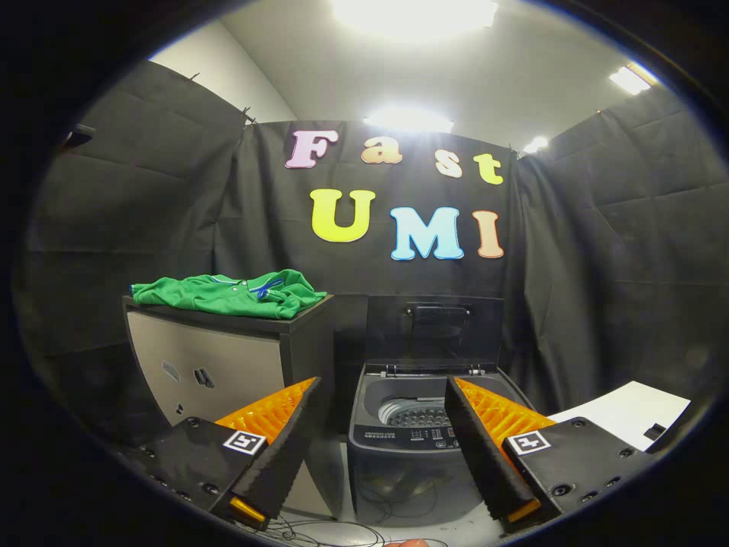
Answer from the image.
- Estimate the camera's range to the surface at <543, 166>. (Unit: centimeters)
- Somewhere near 112.0 centimeters.
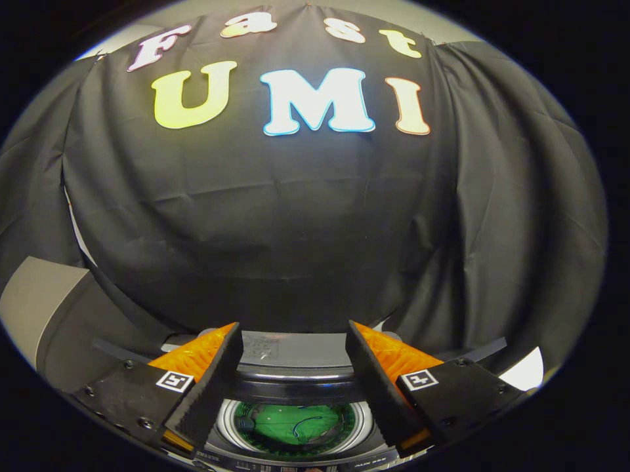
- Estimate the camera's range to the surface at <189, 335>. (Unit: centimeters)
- Somewhere near 93.7 centimeters.
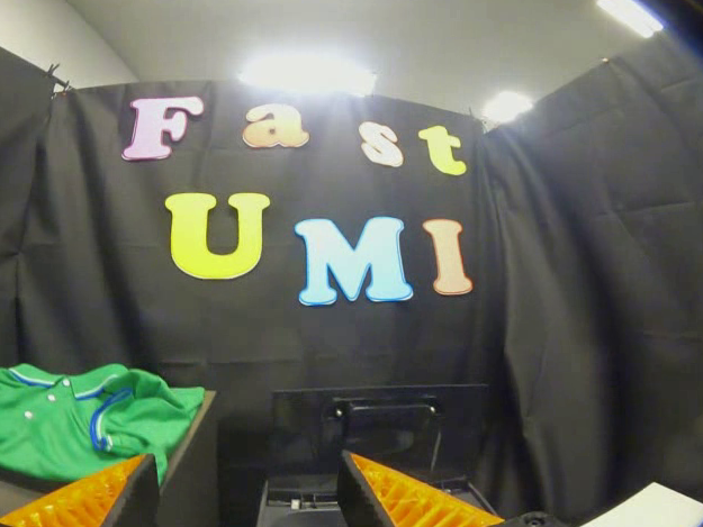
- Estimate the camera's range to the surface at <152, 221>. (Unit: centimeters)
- Somewhere near 102.2 centimeters.
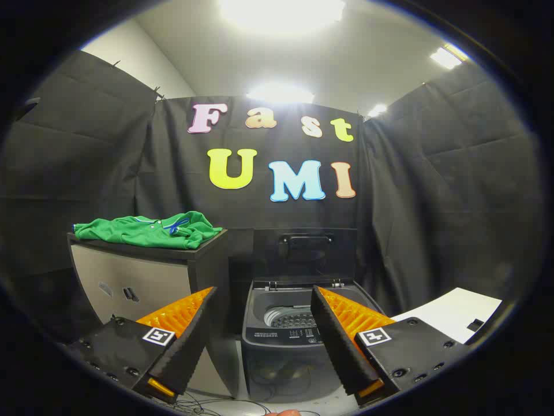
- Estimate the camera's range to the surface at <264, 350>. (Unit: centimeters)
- Somewhere near 32.9 centimeters.
